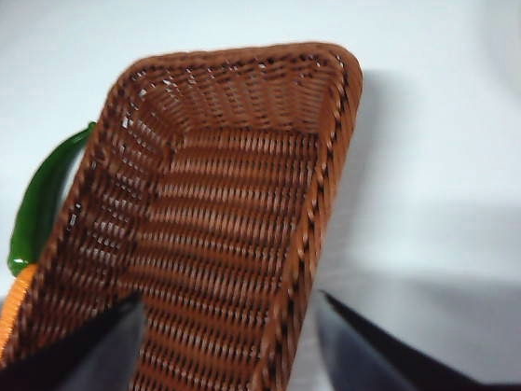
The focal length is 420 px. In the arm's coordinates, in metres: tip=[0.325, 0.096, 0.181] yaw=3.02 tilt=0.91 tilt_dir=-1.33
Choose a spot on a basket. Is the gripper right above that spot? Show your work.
Basket: pixel (213, 231)
Going straight down, the gripper lands at: (335, 378)
Gap right in the image ≈ -0.074 m
Gap up in the image ≈ 0.100 m
Image right, in the arm's axes = (cos(yaw), sin(yaw)) = (cos(3.02), sin(3.02)) = (-0.993, 0.121)
Image up, in the arm's axes = (-sin(yaw), cos(yaw)) = (-0.121, -0.993)
Move = gap right · image right + gap up · image up = -0.074 · (-0.993, 0.121) + 0.100 · (-0.121, -0.993) = (0.061, -0.108) m
Goal = tip + move = (0.325, 0.096) + (0.061, -0.108) = (0.386, -0.012) m
Length of the move = √(0.061² + (-0.108)²) = 0.124 m
Lined up (within 0.02 m)? 0.124 ≥ 0.02, so no
